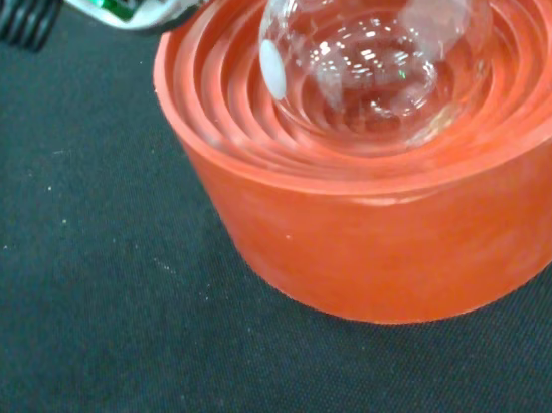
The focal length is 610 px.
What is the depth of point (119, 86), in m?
0.217
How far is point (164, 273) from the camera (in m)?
0.161
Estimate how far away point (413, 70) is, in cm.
12.7
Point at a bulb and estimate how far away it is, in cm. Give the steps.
Pixel: (378, 21)
Endpoints: (259, 43), (491, 43)
Size in the image = 491 - 259 = 232 px
Physical size ≈ 4.8 cm
Depth = focal length × physical size / size in the image = 610 × 4.8 / 232 = 12.6 cm
